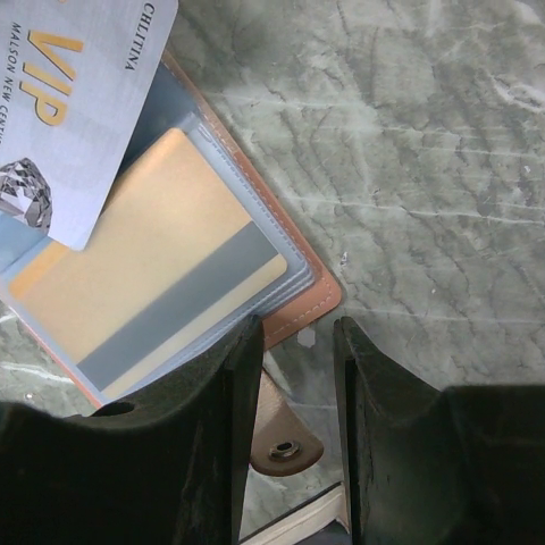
Would the pale VIP card near [34, 102] have to move leftward in the image to sit directly above or below the tan card near [148, 267]?

no

Which way, leftward or rightward in the camera's view, must the tan card near [148, 267] be slid to knock into the pale VIP card near [34, 102]?

leftward

Scanning this photo from top to bottom, which of the pale VIP card near [34, 102] or the tan card near [148, 267] do you reach last?

the tan card

